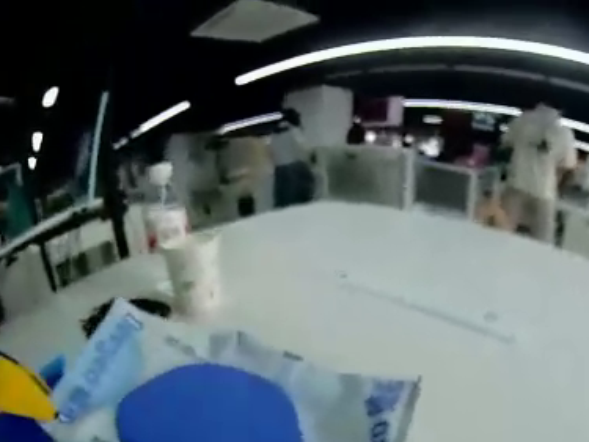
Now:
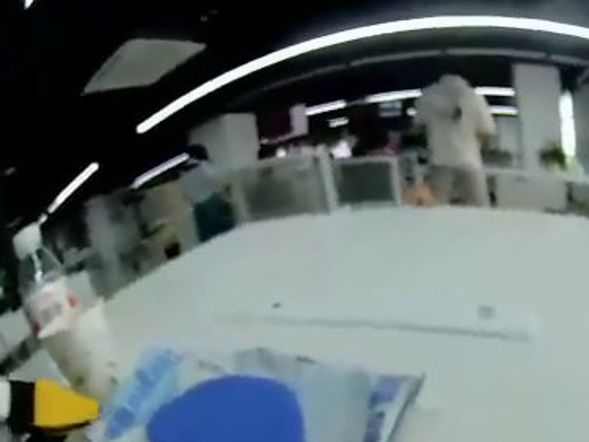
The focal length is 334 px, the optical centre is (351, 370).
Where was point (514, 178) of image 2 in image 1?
[585, 220]
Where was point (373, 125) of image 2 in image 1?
[463, 133]
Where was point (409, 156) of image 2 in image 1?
[491, 170]
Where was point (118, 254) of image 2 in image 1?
[190, 193]
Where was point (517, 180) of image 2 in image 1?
[587, 222]
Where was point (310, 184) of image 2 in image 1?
[391, 177]
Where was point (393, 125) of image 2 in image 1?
[482, 138]
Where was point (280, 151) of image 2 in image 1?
[370, 135]
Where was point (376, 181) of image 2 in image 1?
[453, 189]
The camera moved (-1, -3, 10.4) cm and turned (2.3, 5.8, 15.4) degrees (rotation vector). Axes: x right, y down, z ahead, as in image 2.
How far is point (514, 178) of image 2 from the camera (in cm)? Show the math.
Match in image 1: (585, 220)
Lens distortion: too large to triangulate
Depth ≈ 215.7 cm
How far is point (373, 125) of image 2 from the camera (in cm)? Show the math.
Match in image 1: (463, 133)
Lens distortion: too large to triangulate
Depth ≈ 249.3 cm
